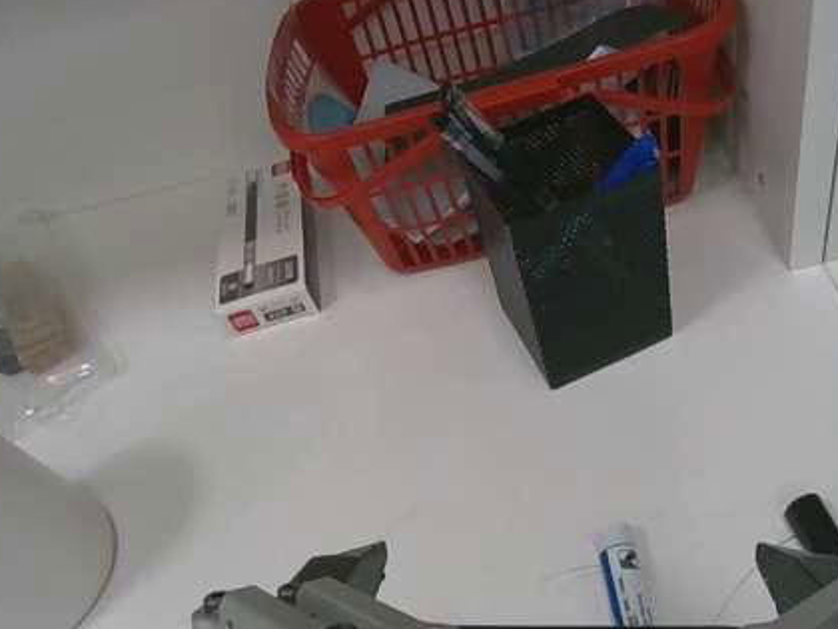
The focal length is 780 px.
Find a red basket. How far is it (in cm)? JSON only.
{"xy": [435, 14], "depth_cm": 51.2}
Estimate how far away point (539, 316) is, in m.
0.36
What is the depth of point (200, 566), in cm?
37.5
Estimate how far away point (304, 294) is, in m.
0.46
